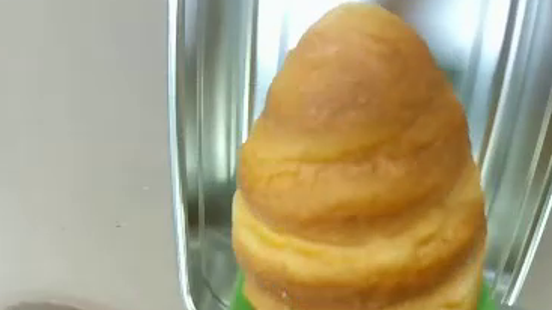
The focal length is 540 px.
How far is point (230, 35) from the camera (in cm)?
19.8
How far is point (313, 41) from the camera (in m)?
0.094
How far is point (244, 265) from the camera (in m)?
0.112
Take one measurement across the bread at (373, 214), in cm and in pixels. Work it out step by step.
Actual size ≈ 5.3 cm
Opposite edges: (232, 214), (485, 214)
Size in the image = 485 - 232 = 253 px
